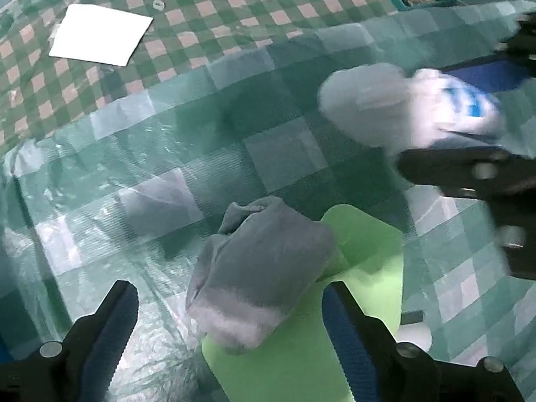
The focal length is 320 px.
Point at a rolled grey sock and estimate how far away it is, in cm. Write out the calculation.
Pixel: (262, 267)
Opposite edges: (201, 332), (299, 212)
Apparent size = √((299 - 201)² + (332 - 212)²) = 155 px
Physical size ≈ 6.3 cm
Distance = focal length · physical size / apparent size = 320 · 6.3 / 155 = 13.0 cm
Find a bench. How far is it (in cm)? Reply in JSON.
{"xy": [105, 183], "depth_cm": 15.8}
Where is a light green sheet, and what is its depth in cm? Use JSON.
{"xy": [298, 398], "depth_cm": 14.7}
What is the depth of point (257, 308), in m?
0.119
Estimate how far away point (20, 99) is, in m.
0.511
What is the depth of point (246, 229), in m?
0.125
